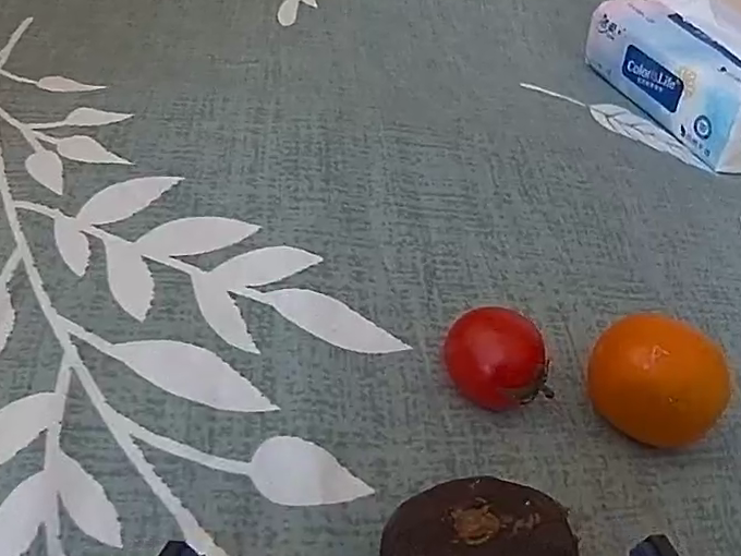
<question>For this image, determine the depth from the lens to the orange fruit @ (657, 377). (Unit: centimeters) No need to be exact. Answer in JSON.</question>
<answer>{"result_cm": 17}</answer>
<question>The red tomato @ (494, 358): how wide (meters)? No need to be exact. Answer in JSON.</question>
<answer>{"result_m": 0.03}</answer>
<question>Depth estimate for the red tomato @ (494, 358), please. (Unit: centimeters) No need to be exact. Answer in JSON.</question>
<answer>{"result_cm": 17}</answer>
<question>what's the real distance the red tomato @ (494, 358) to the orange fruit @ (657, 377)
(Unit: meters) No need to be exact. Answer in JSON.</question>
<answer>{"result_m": 0.04}</answer>
